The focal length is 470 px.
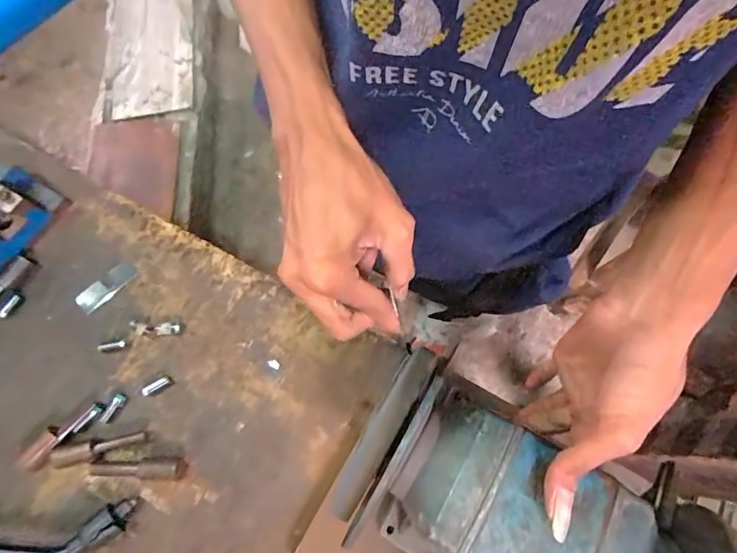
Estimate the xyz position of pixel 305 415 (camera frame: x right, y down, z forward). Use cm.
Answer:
(-6.0, 13.2, 44.3)

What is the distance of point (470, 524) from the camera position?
260mm

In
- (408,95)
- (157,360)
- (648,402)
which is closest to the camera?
(648,402)

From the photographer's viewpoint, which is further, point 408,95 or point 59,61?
point 59,61

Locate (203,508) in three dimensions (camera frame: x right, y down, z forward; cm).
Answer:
(-14.8, 20.8, 41.9)

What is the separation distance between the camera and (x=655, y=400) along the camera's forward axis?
0.811ft

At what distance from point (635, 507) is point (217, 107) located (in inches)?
57.71

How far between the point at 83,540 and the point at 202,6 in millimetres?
1642

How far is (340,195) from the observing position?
0.866 ft

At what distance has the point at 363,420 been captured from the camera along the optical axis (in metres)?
0.442

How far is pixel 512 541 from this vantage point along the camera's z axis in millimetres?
257

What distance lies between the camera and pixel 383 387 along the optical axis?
45.1 cm

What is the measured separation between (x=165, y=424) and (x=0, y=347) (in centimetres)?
19.1

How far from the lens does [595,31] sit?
184mm

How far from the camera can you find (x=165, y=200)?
1.276m

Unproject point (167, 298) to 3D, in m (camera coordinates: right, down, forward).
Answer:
(-0.207, 0.024, 0.488)

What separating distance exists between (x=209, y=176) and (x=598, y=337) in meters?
1.272

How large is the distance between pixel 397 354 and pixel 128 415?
0.263m

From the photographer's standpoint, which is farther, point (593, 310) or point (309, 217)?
point (593, 310)

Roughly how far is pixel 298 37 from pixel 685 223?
24.9 cm

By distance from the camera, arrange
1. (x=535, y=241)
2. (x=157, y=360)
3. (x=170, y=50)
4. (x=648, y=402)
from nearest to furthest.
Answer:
(x=648, y=402)
(x=535, y=241)
(x=157, y=360)
(x=170, y=50)

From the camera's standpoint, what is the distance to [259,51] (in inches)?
11.53

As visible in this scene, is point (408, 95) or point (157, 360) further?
point (157, 360)
